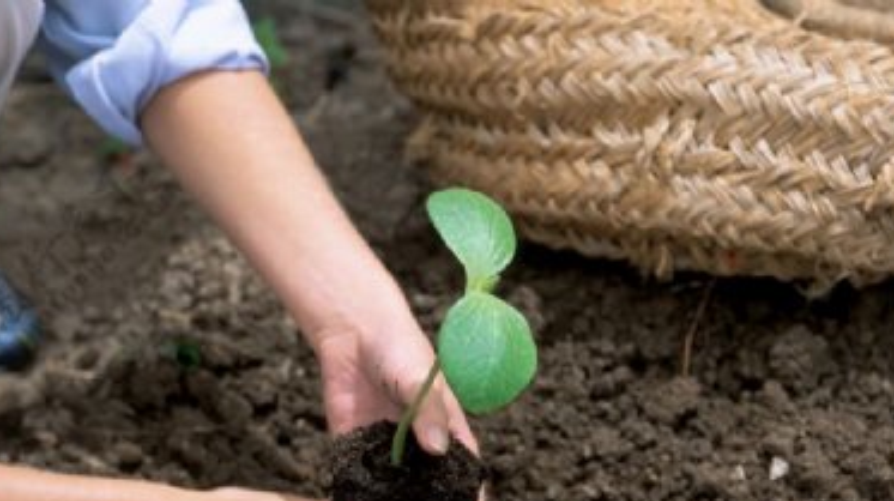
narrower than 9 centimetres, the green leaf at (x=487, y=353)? Yes
